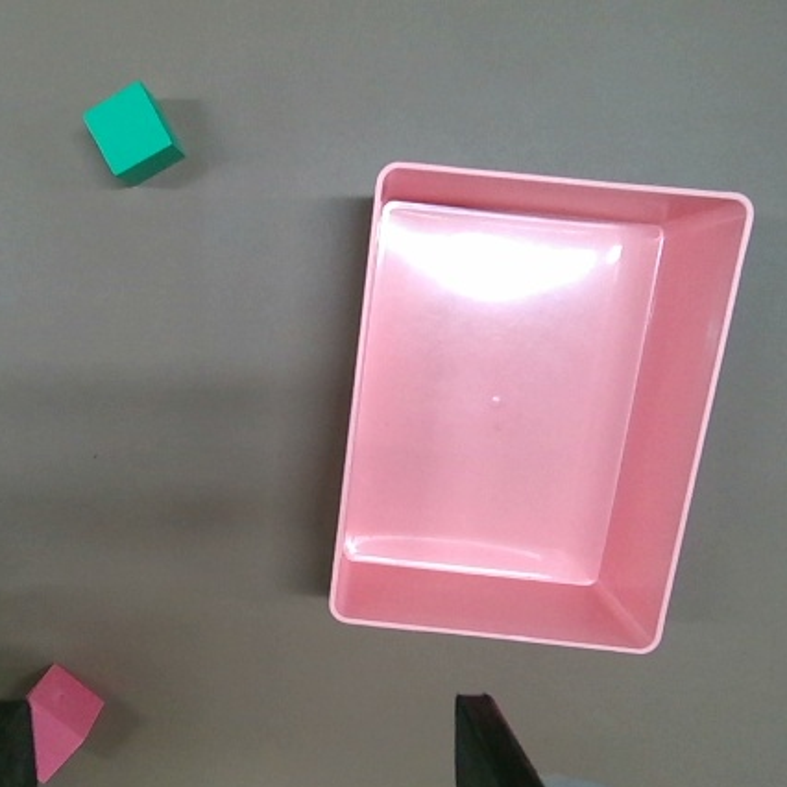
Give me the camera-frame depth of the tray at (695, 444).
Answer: 19.3 in
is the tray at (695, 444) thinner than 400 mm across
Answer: yes
